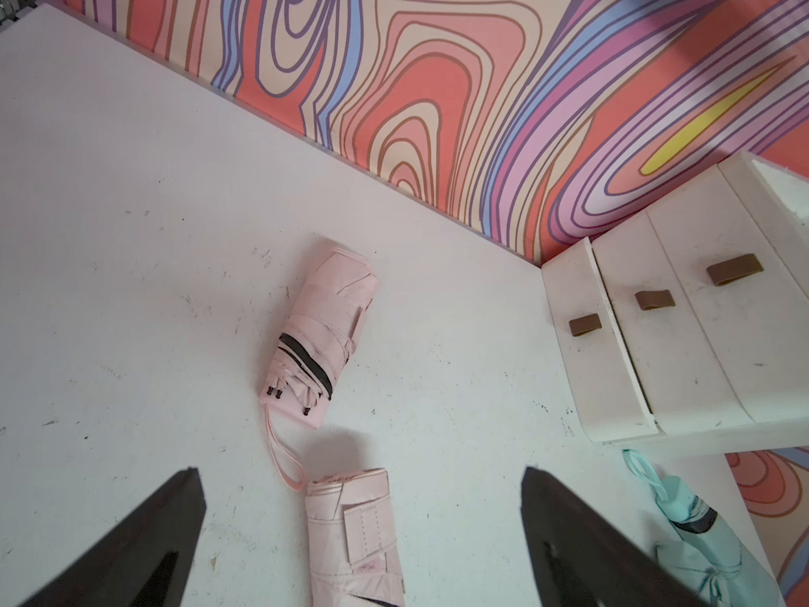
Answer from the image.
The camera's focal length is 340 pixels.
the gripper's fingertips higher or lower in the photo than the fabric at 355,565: higher
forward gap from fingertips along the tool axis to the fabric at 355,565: 2.4 in
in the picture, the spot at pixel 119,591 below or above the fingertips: below
